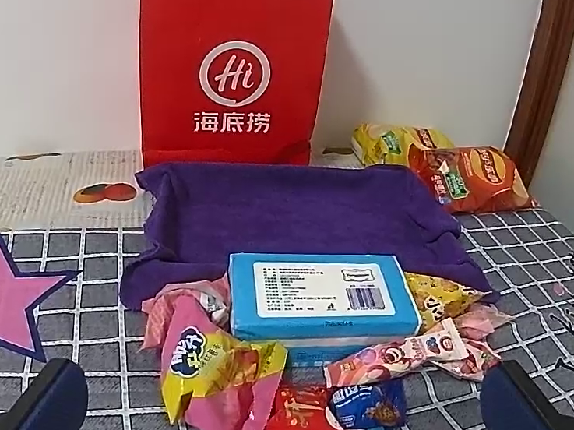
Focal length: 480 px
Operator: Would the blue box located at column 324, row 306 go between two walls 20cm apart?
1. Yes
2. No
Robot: 1
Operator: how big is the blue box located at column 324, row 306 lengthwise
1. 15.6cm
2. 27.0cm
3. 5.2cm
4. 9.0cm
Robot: 1
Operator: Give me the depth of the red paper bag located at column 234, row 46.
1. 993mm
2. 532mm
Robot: 2
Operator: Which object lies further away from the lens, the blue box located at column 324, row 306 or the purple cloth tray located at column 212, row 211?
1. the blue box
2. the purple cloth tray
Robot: 2
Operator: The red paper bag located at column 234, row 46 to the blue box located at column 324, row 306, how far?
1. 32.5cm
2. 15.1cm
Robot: 1
